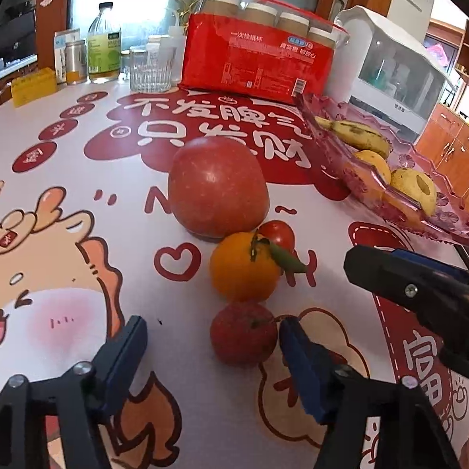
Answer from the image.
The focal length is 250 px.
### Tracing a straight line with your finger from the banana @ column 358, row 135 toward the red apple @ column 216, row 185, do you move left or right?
Left.

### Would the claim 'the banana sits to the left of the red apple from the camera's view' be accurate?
No.

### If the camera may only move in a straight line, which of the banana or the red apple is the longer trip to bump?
The banana.

